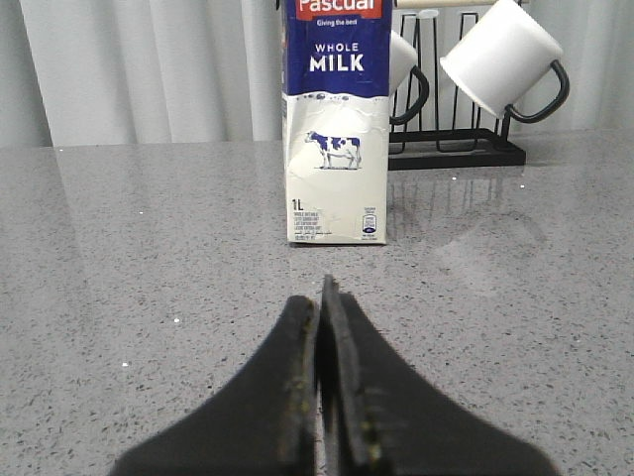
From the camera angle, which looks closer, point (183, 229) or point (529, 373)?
point (529, 373)

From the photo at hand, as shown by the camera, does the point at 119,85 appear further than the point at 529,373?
Yes

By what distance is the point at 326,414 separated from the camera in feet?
0.37

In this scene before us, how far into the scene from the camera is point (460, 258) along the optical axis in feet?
1.14

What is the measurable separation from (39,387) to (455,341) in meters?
0.21

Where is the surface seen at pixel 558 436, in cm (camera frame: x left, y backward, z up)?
(-9.8, -20.1, -8.9)

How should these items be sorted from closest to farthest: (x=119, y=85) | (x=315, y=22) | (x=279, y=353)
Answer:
(x=279, y=353) → (x=315, y=22) → (x=119, y=85)

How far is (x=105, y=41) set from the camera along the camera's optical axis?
2.184 feet

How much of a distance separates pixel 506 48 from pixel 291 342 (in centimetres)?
47.1

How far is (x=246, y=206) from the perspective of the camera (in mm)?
462

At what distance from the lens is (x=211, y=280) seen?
331 mm

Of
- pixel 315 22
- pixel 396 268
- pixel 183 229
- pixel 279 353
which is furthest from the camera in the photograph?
pixel 183 229

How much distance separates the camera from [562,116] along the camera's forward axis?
692 mm

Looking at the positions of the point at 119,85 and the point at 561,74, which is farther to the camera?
the point at 119,85

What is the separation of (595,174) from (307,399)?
53.1 cm

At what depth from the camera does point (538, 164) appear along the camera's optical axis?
550mm

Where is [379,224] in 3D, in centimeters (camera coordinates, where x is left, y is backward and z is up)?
(-4.6, -36.1, -0.5)

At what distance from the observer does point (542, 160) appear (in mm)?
567

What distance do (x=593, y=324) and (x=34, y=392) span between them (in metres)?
0.29

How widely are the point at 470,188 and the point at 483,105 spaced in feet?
0.29

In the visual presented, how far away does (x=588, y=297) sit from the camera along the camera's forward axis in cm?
29.6

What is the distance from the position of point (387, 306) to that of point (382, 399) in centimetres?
22.8

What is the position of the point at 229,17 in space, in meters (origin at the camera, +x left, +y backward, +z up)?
(0.120, -0.670, 0.273)
